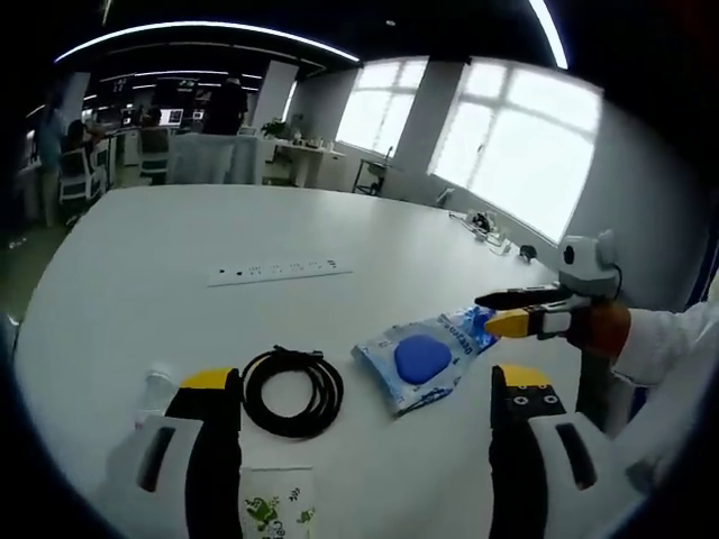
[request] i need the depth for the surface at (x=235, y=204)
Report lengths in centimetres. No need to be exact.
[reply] 62
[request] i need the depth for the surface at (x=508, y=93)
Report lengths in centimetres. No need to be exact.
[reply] 172
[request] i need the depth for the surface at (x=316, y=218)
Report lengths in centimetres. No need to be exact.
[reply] 71
